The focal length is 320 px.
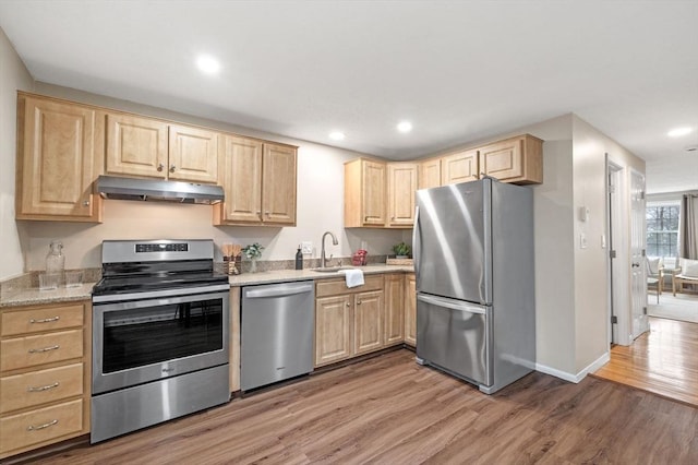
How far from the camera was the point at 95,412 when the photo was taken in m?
2.01

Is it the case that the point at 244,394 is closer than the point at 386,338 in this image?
Yes

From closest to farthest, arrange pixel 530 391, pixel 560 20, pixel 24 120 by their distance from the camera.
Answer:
pixel 560 20 < pixel 24 120 < pixel 530 391

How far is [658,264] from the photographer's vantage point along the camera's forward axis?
7.18 meters

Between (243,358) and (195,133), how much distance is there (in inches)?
77.1

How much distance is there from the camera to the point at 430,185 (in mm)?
3865

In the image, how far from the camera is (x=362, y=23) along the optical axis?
5.78ft

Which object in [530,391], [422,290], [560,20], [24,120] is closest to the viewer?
[560,20]

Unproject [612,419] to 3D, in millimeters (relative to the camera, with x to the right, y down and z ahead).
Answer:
(1926, 1368, 2312)

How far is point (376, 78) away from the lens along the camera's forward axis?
2361 millimetres

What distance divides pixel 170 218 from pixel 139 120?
2.77ft

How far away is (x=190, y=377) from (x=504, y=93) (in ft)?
10.8

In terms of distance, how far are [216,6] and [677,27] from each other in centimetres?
252

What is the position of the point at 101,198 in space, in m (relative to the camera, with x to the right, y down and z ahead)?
(-1.94, -0.27, 2.48)

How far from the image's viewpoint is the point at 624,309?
3.84 metres

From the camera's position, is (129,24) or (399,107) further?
(399,107)

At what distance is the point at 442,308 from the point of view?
10.0ft

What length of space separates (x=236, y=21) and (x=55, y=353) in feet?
7.30

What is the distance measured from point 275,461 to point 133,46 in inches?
106

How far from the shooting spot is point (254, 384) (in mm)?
2652

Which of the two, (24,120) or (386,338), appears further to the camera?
(386,338)

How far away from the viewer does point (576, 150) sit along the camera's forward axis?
296 cm

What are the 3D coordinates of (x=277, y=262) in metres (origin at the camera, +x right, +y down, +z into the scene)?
(-0.79, 0.33, 3.48)
